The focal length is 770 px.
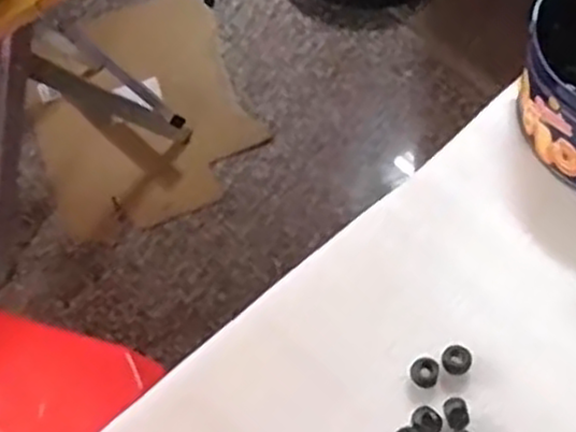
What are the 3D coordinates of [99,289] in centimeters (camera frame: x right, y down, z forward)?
(-26.6, 10.6, 112.6)

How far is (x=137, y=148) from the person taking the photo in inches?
49.80

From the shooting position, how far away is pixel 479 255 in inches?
19.15

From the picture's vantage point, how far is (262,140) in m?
1.261

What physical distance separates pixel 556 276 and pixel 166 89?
3.234 ft

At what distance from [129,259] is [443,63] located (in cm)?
61.1

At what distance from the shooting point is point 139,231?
116.8cm

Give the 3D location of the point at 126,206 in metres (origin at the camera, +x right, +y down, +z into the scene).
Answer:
(-0.240, -0.012, 1.191)

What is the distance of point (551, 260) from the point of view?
484 mm

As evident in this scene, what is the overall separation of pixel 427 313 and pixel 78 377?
0.402 metres

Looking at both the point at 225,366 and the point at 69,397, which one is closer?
the point at 225,366

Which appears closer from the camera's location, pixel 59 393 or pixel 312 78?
pixel 59 393

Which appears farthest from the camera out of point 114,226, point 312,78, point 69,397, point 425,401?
point 312,78

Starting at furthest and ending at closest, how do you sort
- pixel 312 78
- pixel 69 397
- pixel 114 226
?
pixel 312 78, pixel 114 226, pixel 69 397

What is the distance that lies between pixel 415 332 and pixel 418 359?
18 mm

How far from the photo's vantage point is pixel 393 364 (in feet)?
1.479

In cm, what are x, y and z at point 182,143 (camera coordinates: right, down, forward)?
(-16.6, -11.4, 126.1)

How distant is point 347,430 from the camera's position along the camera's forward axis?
0.437 meters

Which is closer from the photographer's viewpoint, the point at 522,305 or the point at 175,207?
the point at 522,305

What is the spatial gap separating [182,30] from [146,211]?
42.2cm

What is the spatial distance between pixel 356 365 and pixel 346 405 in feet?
0.079

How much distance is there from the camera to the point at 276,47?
54.90 inches

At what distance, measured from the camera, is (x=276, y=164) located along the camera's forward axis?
1227mm
